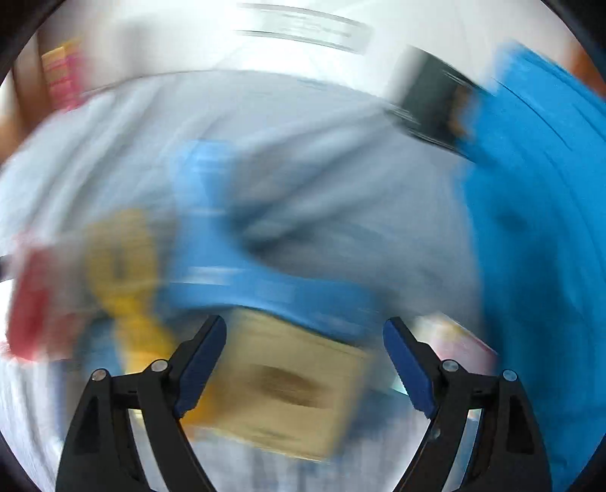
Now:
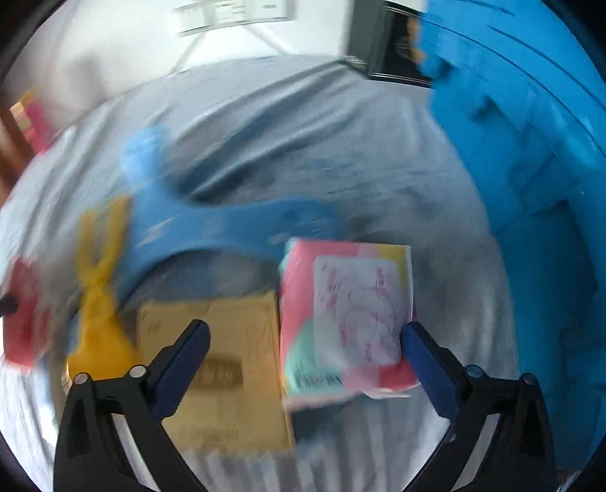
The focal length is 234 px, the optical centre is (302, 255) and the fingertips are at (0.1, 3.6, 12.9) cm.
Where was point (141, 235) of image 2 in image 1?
[188, 271]
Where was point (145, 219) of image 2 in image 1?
[195, 254]
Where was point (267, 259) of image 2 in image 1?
[314, 328]
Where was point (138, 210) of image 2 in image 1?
[186, 239]
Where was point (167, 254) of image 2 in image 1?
[219, 304]
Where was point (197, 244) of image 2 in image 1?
[250, 304]
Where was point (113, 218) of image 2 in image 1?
[148, 233]
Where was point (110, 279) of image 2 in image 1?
[152, 307]
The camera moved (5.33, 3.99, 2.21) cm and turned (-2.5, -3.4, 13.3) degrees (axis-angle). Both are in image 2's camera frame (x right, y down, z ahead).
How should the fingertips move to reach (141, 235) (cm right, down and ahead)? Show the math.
Same point in image 1: (188, 271)
Lens distortion: too large to triangulate
Estimated depth ≈ 15.6 cm
Right of the camera ≈ -13.1 cm
Down from the camera ≈ -1.6 cm
Offset = (right, down, depth) - fingertips = (-13.1, -1.6, 15.6) - (0.1, 3.6, 12.9) = (-13.2, -5.2, 2.7) cm
Would the fingertips close on that exact spot? no
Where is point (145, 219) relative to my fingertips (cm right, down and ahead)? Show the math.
Same point in image 1: (195, 254)
Lens distortion: too large to triangulate
Estimated depth ≈ 16.1 cm
Right of the camera ≈ -13.1 cm
Down from the camera ≈ -3.1 cm
Offset = (right, down, depth) - fingertips = (-13.1, -3.1, 16.1) - (0.1, 3.6, 12.9) = (-13.2, -6.7, 3.2) cm
Would the fingertips close on that exact spot? no
